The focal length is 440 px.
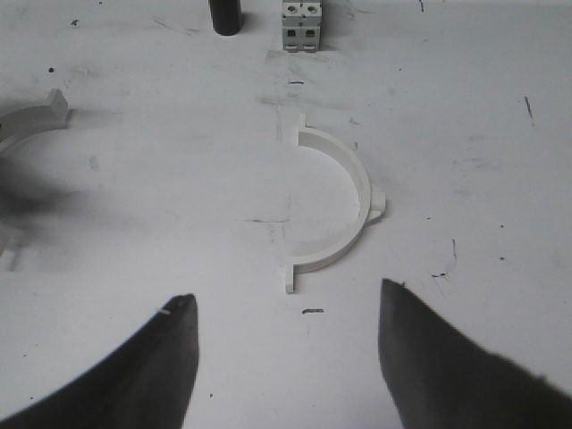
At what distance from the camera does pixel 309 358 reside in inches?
11.92

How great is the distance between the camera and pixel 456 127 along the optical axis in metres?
0.391

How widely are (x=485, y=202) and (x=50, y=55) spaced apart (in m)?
0.422

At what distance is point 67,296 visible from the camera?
324mm

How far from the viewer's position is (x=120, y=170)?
37.3 centimetres

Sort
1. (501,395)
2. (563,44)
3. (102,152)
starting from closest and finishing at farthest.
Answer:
(501,395)
(102,152)
(563,44)

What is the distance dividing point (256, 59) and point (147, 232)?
201 millimetres

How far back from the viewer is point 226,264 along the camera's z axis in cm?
33.5

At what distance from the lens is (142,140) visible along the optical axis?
0.387 m

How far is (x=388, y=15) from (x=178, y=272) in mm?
332

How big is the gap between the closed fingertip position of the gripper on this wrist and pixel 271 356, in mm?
201

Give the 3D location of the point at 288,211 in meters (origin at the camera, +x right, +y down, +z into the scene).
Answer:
(0.004, 0.006, 0.356)

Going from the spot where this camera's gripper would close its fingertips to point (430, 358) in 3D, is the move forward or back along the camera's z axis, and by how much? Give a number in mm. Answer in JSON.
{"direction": "back", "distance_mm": 33}

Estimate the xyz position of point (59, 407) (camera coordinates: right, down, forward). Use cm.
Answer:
(-3.4, 3.1, 6.7)

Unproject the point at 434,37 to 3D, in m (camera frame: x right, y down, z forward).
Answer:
(0.150, -0.165, 0.440)

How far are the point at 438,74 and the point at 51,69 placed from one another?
1.209ft

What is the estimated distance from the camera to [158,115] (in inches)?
15.72

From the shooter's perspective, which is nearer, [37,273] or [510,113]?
[37,273]

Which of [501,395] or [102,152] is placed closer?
[501,395]

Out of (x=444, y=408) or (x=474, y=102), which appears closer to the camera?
(x=444, y=408)

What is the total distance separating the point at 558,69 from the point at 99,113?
0.430 meters

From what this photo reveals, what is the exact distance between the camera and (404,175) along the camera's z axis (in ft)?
1.212

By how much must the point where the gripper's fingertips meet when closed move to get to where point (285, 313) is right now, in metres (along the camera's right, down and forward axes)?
(-0.001, 0.047, 0.201)

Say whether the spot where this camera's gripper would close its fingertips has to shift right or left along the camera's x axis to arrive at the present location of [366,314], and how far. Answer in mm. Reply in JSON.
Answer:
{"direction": "right", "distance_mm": 57}

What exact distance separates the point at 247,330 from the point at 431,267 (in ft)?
0.474

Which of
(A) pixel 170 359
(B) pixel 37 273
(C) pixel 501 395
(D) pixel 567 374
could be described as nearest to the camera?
(C) pixel 501 395

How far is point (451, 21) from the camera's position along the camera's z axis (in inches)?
17.75
